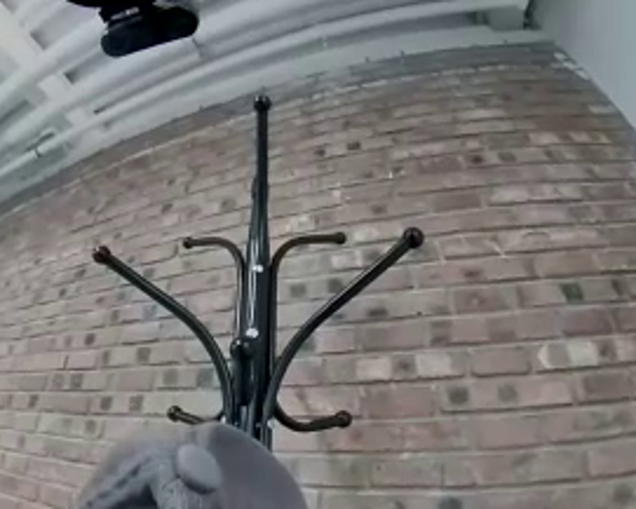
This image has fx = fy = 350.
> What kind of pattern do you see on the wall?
The wall has rows of reddish-brown bricks with some darker and paler ones scattered among them.
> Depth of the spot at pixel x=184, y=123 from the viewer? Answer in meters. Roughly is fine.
~1.28 metres
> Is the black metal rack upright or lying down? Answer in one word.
Upright
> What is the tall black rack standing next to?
It is standing next to a brick wall.
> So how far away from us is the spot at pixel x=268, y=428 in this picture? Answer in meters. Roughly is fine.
~0.33 metres
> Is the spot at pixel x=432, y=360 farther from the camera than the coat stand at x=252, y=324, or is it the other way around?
The spot at pixel x=432, y=360
